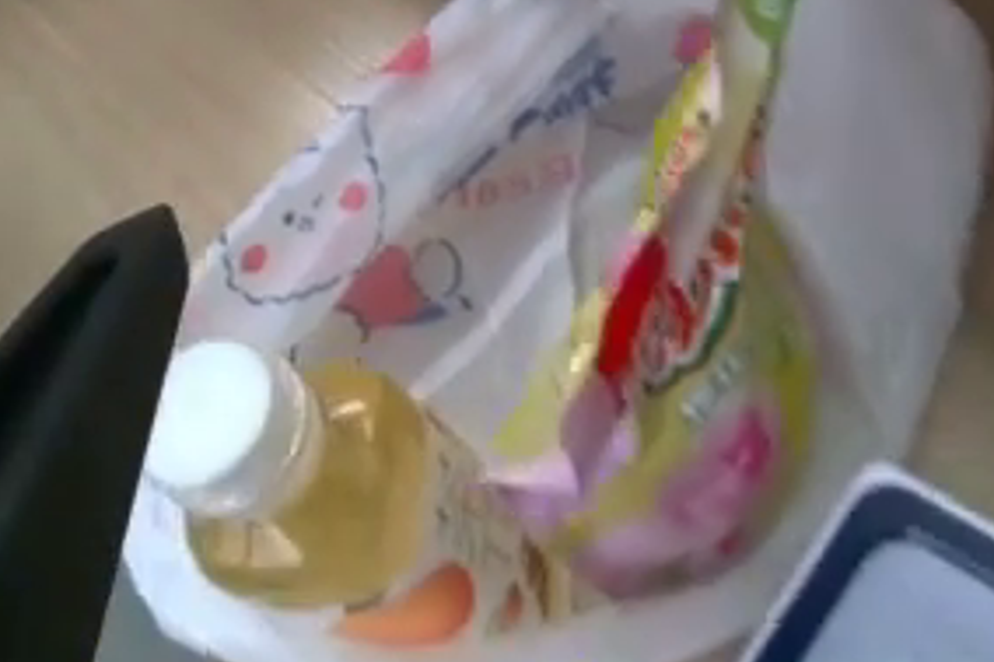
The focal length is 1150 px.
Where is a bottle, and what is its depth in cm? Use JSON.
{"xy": [351, 530], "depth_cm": 29.0}
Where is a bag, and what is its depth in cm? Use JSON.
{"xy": [414, 260], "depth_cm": 44.1}
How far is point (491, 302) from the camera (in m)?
0.436
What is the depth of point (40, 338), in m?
0.101
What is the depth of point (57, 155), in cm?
57.8
